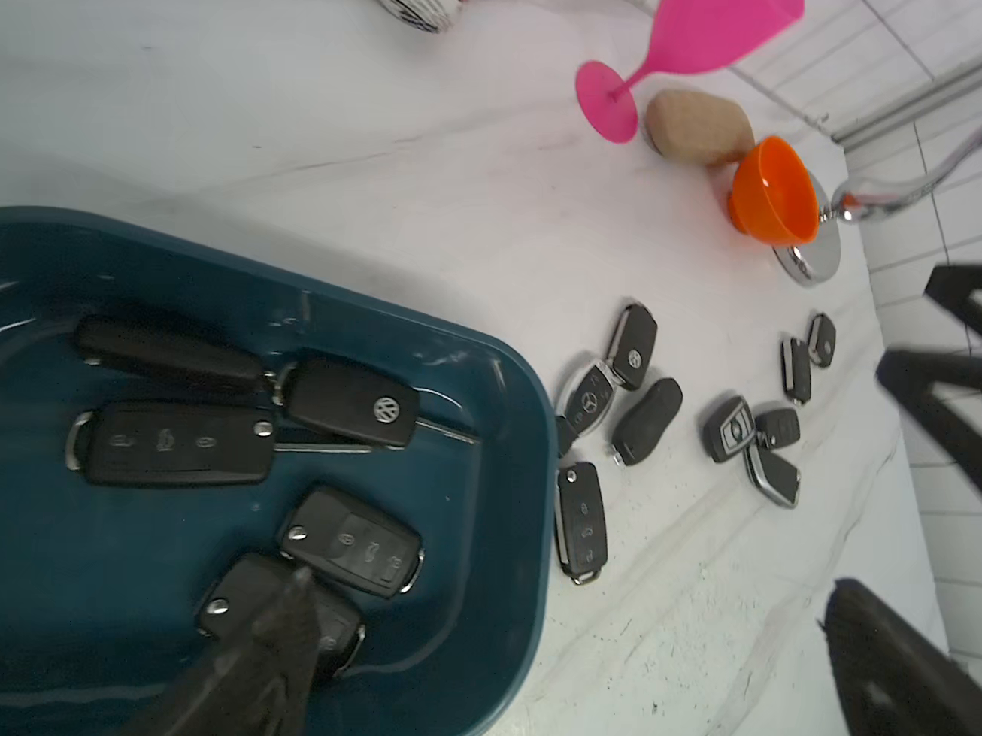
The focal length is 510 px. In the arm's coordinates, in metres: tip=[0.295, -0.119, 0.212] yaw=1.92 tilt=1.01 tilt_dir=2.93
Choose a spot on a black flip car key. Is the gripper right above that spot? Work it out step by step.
Black flip car key: at (348, 540)
Spot straight below the gripper: (304, 546)
Offset right in the image ~ 0.019 m
Offset up in the image ~ 0.002 m
Image right, in the arm's axes = (cos(yaw), sin(yaw)) = (cos(1.92), sin(1.92)) = (-0.342, 0.940)
Image up, in the arm's axes = (-sin(yaw), cos(yaw)) = (-0.940, -0.342)
Move = offset right * image right + offset up * image up = 0.019 * (-0.342, 0.940) + 0.002 * (-0.940, -0.342) = (-0.008, 0.017) m
Goal = tip + move = (0.295, -0.119) + (-0.008, 0.017) = (0.287, -0.102) m
Distance to move = sqrt((-0.008)**2 + 0.017**2) = 0.019 m
Lined up (within 0.02 m)? 0.019 < 0.02, so yes
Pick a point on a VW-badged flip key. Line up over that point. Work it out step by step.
VW-badged flip key: at (634, 343)
Spot straight below the gripper: (304, 546)
Offset right in the image ~ 0.223 m
Offset up in the image ~ 0.128 m
Image right, in the arm's axes = (cos(yaw), sin(yaw)) = (cos(1.92), sin(1.92)) = (-0.342, 0.940)
Image up, in the arm's axes = (-sin(yaw), cos(yaw)) = (-0.940, -0.342)
Move = offset right * image right + offset up * image up = 0.223 * (-0.342, 0.940) + 0.128 * (-0.940, -0.342) = (-0.197, 0.166) m
Goal = tip + move = (0.295, -0.119) + (-0.197, 0.166) = (0.098, 0.047) m
Distance to move = sqrt((-0.197)**2 + 0.166**2) = 0.258 m
Lined up before moving (within 0.02 m)? 0.258 >= 0.02, so no
